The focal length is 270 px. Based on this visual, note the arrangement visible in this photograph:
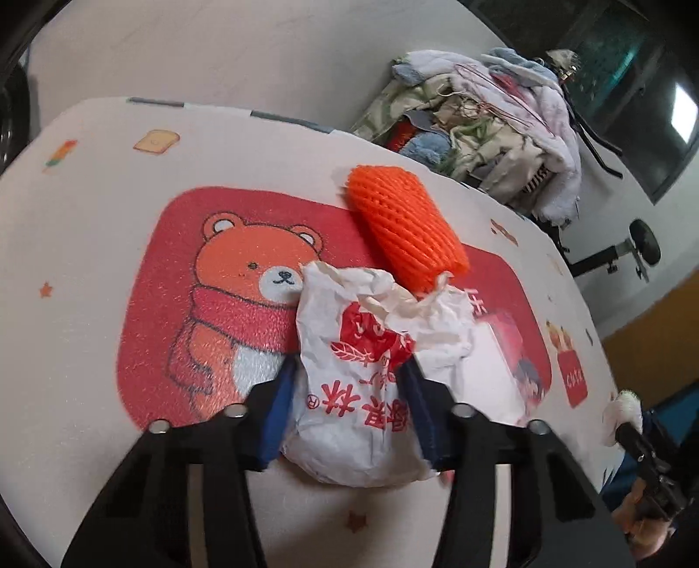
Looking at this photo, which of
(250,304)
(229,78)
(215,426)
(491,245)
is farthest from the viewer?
(229,78)

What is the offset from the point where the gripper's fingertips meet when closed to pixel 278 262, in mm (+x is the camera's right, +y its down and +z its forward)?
(-43, -52, 34)

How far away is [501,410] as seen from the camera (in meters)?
0.17

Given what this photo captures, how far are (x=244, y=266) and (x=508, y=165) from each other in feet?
2.30

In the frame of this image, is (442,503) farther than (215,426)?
Yes

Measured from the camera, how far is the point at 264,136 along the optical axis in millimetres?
240

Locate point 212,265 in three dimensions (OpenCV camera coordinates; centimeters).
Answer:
(-8.0, -1.5, 14.4)

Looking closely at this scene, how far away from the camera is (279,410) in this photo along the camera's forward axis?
0.08m

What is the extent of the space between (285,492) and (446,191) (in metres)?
0.38

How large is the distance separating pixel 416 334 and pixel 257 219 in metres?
0.13

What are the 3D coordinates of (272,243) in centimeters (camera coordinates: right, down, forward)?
(-4.9, -3.1, 17.0)

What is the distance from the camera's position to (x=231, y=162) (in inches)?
7.79

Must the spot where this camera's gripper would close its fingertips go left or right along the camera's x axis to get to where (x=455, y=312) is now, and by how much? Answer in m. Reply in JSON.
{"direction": "right", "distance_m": 0.059}

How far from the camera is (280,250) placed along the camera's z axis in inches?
6.69

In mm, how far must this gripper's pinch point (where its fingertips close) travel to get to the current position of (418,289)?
82

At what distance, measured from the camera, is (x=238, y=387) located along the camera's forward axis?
0.12m

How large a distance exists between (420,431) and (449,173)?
29.71 inches

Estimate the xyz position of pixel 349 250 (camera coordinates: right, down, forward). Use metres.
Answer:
(0.001, -0.029, 0.196)

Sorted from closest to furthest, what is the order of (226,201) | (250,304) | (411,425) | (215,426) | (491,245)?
(215,426), (411,425), (250,304), (226,201), (491,245)

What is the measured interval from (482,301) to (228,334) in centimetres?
21.8

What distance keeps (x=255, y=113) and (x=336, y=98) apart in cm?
74.3

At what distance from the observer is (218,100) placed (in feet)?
2.13

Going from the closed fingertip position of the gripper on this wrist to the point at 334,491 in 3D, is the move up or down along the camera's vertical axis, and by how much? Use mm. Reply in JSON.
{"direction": "down", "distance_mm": 65}

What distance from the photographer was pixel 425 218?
0.630 feet

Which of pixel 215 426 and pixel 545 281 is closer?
pixel 215 426

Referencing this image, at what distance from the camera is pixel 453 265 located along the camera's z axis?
178 millimetres

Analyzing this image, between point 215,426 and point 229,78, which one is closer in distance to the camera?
point 215,426
